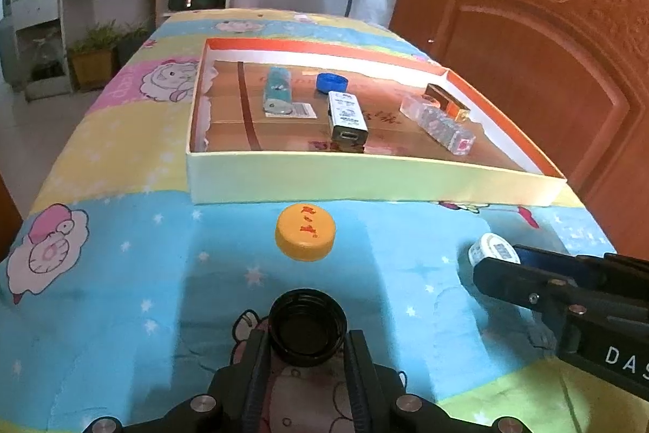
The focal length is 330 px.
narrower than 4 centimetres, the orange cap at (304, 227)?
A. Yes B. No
A
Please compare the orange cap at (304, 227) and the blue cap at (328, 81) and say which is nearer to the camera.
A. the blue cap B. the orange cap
B
